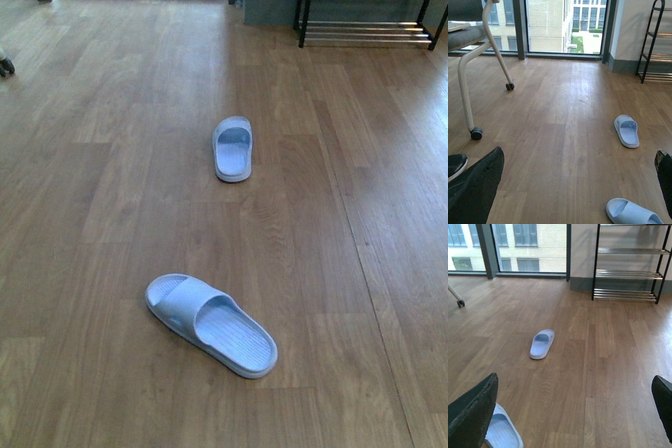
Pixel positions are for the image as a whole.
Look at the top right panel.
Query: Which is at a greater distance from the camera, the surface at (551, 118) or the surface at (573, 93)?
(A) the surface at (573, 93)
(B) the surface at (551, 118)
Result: A
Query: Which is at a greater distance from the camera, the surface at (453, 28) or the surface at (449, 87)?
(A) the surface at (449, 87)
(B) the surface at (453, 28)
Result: A
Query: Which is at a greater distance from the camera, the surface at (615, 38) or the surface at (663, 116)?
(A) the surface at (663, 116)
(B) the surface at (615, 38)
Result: B
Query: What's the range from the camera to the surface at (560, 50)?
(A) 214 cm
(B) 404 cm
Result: A
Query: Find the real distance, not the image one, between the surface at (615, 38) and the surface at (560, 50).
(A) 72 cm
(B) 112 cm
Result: A
